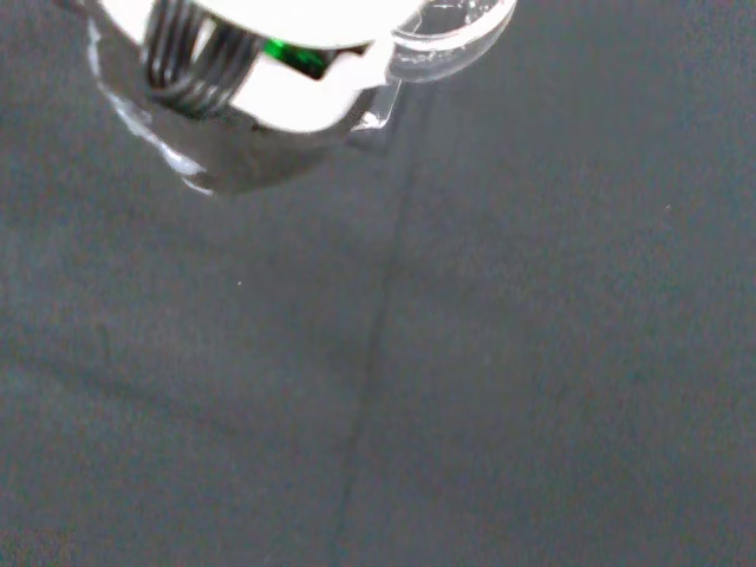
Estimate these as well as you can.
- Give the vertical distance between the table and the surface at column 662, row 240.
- 0.000 m
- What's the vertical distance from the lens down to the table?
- 0.229 m
